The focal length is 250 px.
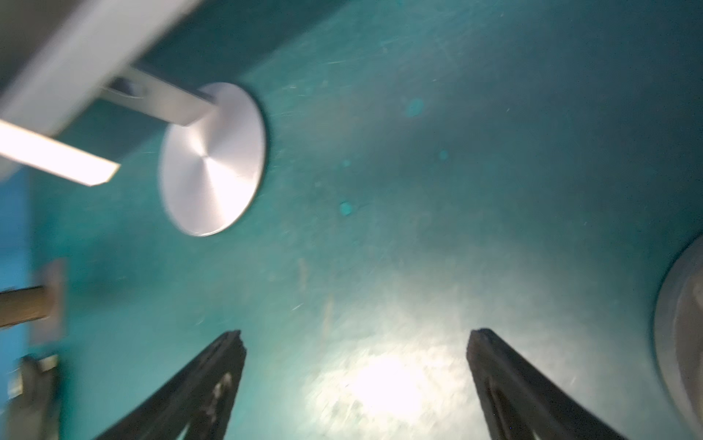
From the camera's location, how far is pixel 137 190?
418 millimetres

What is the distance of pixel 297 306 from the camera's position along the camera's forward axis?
0.909 ft

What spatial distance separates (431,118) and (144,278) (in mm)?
469

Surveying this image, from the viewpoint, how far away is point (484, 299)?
0.679 feet

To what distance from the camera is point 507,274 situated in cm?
20.2

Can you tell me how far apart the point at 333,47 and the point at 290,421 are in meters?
0.396

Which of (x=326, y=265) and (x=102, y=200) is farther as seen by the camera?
(x=102, y=200)

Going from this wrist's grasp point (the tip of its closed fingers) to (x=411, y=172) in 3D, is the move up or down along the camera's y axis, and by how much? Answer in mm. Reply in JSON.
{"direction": "up", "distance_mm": 83}

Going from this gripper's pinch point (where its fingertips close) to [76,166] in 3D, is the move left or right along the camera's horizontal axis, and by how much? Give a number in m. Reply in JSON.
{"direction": "left", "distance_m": 0.153}

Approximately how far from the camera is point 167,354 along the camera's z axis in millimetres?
354

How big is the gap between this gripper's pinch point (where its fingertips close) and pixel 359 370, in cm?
17.7

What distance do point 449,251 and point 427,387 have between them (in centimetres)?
11.3

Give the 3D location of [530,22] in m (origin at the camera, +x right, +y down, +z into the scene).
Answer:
(0.156, -0.151, 0.214)

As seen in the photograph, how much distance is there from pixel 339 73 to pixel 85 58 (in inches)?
8.78

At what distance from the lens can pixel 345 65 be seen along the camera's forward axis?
0.927 ft

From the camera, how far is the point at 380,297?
0.241 m

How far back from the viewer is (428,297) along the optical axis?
224 mm

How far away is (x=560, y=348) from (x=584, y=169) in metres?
0.128

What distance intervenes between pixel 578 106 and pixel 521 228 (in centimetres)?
9.9

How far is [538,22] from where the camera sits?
0.211 metres

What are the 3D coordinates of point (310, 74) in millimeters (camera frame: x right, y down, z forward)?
(-50, -152, 301)

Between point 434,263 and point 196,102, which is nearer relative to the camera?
point 434,263

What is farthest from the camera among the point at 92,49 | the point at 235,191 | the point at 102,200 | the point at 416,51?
the point at 102,200

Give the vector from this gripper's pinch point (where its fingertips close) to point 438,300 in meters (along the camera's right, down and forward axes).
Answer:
(0.077, 0.026, 0.125)

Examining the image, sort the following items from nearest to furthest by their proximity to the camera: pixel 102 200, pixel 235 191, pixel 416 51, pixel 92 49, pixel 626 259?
1. pixel 92 49
2. pixel 626 259
3. pixel 416 51
4. pixel 235 191
5. pixel 102 200

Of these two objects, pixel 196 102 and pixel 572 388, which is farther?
pixel 196 102

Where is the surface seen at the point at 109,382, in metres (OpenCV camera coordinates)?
(-0.393, 0.263, 0.400)
